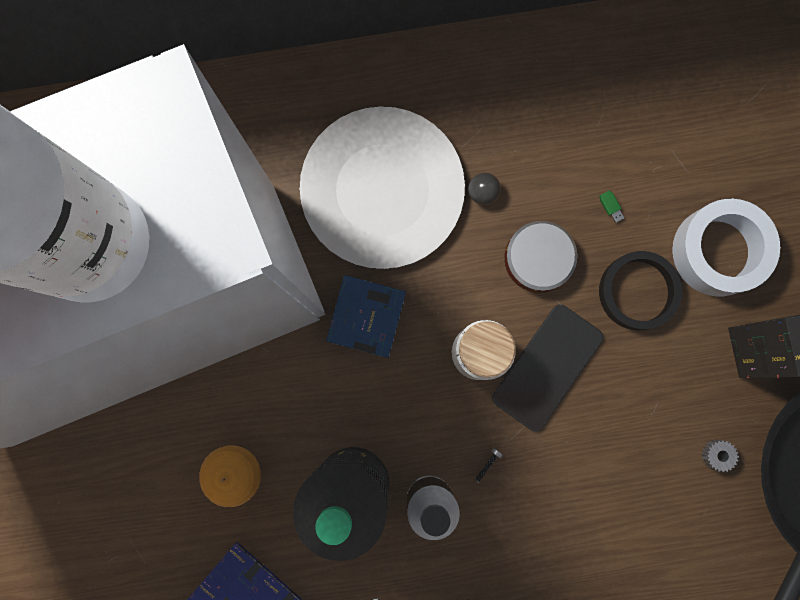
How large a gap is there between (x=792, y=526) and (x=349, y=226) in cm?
64.6

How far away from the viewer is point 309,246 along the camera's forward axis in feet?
3.454

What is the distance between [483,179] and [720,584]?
56.3cm

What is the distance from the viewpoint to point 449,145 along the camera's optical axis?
1046 mm

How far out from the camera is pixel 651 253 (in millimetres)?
1028

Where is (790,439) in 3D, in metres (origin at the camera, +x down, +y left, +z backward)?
(0.169, -0.474, -1.026)

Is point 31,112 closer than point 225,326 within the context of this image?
Yes

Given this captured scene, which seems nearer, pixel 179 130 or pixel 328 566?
pixel 179 130

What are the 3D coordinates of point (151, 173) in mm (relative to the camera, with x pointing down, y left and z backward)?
(-91, 179, -610)

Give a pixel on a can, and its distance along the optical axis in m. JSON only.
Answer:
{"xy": [540, 256], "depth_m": 1.017}

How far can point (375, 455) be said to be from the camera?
3.344 feet

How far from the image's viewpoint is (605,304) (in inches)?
40.46

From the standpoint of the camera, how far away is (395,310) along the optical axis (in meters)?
1.017

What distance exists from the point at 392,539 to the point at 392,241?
362mm

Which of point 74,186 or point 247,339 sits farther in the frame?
point 247,339

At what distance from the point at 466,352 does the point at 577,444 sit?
0.684 ft

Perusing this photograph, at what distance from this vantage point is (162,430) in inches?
40.56

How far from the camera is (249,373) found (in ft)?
3.403
